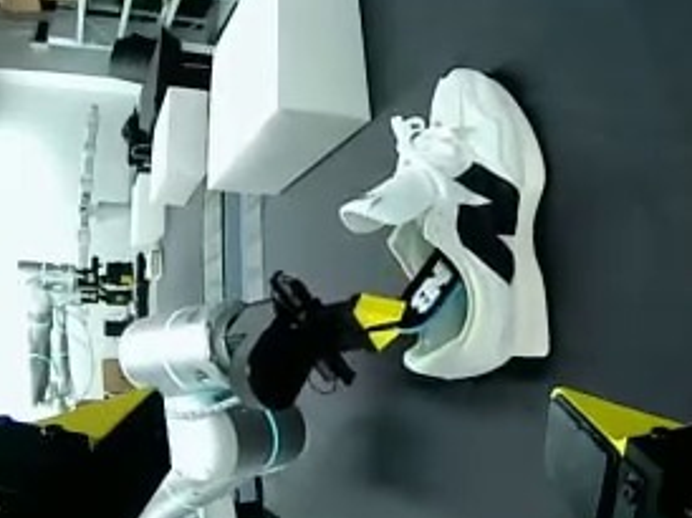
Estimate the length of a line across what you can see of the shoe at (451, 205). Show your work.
Real span ≈ 23.3 cm
Edge pixels: (413, 120), (518, 355)
Apparent span = √((518 - 413)² + (355 - 120)²) = 257 px
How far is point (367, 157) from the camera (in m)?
0.741
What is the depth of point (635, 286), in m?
0.362
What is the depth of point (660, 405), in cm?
32.7
